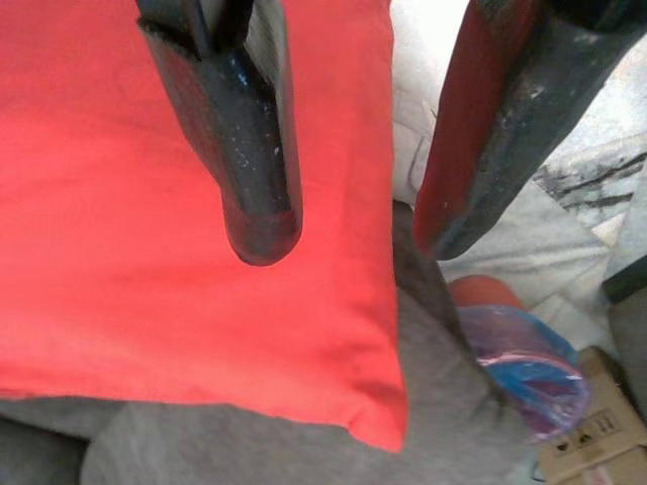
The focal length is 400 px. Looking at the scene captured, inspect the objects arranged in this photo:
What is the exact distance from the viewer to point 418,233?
0.101 meters

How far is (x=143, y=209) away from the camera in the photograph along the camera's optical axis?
203 millimetres

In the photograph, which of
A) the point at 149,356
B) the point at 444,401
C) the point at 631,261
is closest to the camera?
the point at 149,356

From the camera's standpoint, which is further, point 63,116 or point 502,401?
point 502,401

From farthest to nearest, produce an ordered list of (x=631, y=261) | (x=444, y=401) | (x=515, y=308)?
(x=631, y=261), (x=515, y=308), (x=444, y=401)

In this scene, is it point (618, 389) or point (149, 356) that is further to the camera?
point (618, 389)

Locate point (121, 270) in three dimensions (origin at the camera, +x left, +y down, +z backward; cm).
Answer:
(10.3, 1.2, -20.0)

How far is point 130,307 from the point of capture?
197 millimetres

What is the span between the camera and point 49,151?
0.197 m

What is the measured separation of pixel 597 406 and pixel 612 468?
0.402ft

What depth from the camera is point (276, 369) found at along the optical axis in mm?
197

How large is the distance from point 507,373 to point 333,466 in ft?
1.780

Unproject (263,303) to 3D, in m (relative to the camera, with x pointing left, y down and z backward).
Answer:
(0.032, 0.029, -0.204)

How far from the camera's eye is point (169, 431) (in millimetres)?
387

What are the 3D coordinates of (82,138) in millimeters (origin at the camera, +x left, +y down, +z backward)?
(124, -55, -201)

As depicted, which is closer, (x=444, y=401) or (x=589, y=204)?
(x=444, y=401)

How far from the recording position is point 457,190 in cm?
7.3

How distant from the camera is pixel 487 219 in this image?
0.078 metres

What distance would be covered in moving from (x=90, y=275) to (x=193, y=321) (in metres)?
0.057

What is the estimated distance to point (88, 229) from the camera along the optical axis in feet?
0.652

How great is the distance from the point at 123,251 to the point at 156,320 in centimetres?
3.9

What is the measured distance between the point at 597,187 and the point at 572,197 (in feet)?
0.148

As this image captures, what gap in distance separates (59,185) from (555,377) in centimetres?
78.3
